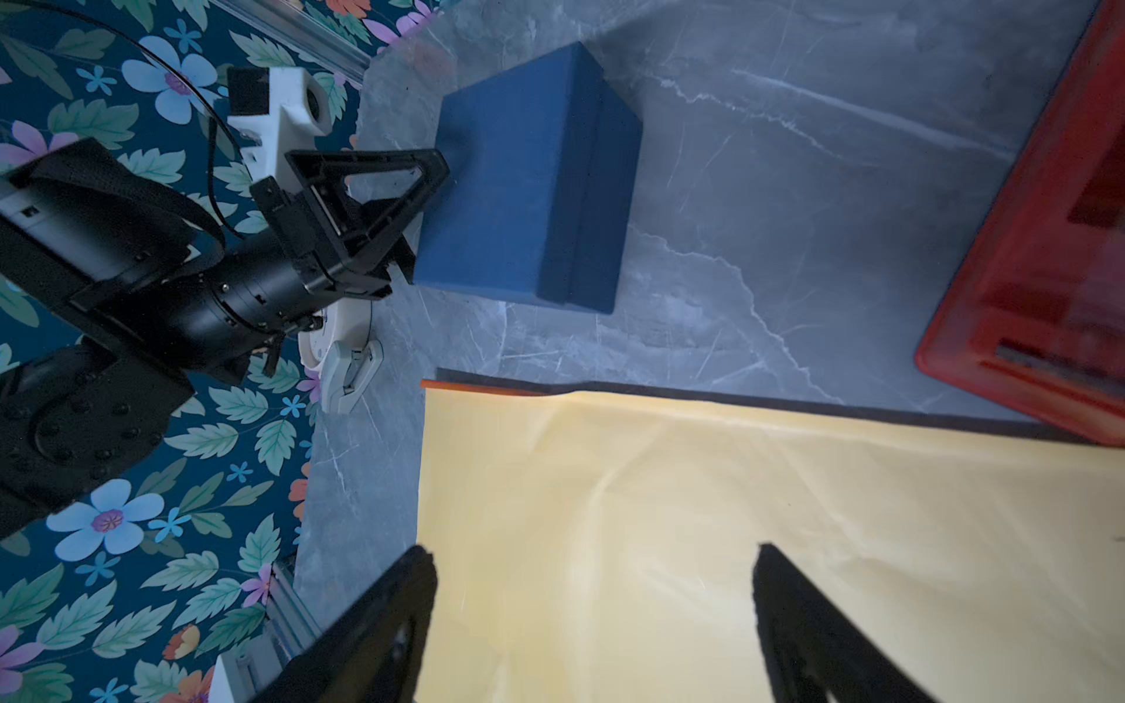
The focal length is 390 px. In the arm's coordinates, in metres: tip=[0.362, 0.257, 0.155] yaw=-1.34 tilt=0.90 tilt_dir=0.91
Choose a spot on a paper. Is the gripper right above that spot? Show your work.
Paper: pixel (599, 506)
Spot straight below the gripper: (750, 492)
Gap right in the picture ≈ -0.094 m
Gap up in the picture ≈ -0.017 m
Picture right, in the arm's axes = (cos(yaw), sin(yaw)) = (cos(-1.34), sin(-1.34)) = (0.229, -0.973)
Picture up, in the arm's axes = (-sin(yaw), cos(yaw)) = (0.973, 0.229)
Move = gap right × picture right + gap up × picture up = -0.094 × (0.229, -0.973) + (-0.017) × (0.973, 0.229) = (-0.038, 0.088) m
Goal = tip + move = (0.362, 0.257) + (-0.038, 0.088) = (0.324, 0.345) m
Distance to move = √((-0.038)² + 0.088²) = 0.096 m
Lined up (within 0.02 m)? 0.096 ≥ 0.02, so no
